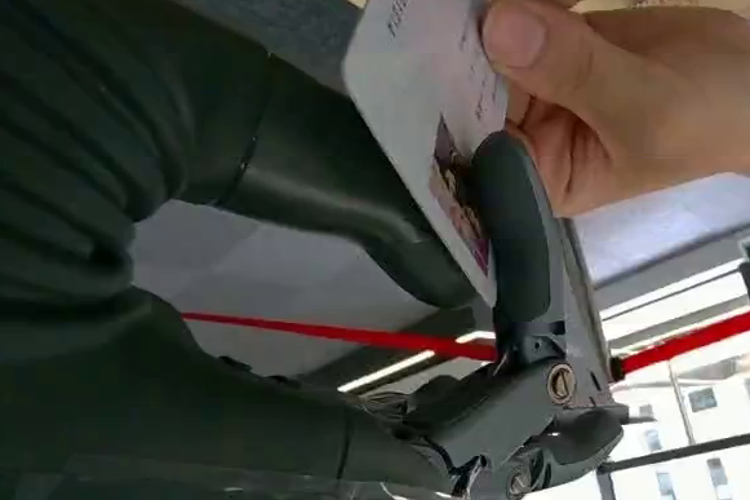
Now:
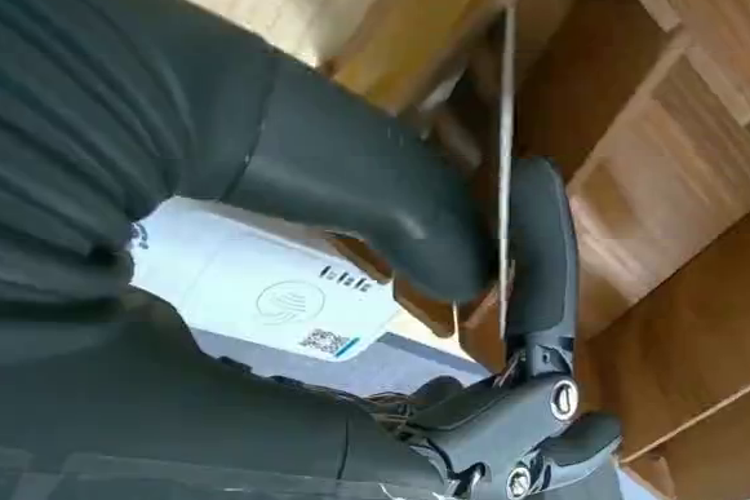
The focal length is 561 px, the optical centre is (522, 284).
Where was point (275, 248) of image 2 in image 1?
out of view
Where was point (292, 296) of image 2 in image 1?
out of view
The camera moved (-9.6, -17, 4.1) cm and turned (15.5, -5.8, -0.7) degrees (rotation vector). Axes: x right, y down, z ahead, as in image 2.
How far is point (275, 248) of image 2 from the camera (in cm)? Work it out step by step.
In image 1: out of view, so can't triangulate
Estimated depth ≈ 22.1 cm
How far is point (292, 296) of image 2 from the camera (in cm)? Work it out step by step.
In image 1: out of view, so can't triangulate
Estimated depth ≈ 24.5 cm
